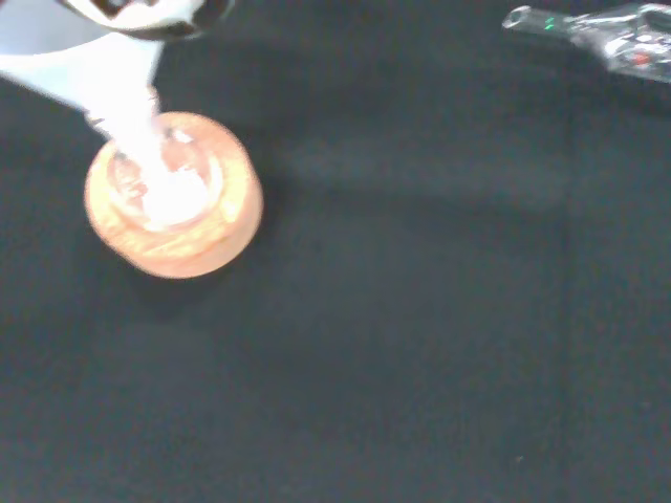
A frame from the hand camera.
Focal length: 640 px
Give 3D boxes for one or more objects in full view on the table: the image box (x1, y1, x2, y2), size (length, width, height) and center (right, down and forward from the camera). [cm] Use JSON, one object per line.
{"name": "clear glass tube", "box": [87, 88, 223, 232], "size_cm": [5.2, 3.9, 10.3], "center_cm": [-8.1, -3.6, 28.7]}

